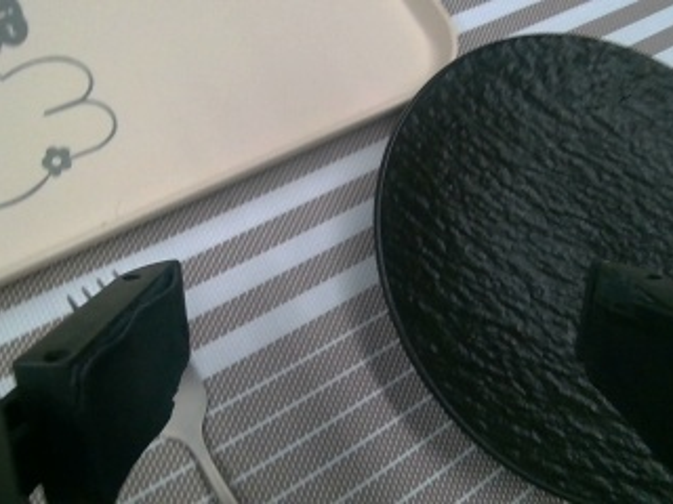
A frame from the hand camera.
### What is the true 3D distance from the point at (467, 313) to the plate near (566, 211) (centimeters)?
7.3 cm

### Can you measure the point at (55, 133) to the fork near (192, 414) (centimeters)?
12.4 cm

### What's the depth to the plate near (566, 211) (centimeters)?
20.8 cm

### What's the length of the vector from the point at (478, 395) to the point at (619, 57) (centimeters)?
18.1 cm

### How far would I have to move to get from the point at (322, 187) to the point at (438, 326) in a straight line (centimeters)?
7.7 cm

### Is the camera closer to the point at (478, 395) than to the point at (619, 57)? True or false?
true

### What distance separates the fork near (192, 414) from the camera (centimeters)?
16.6 cm

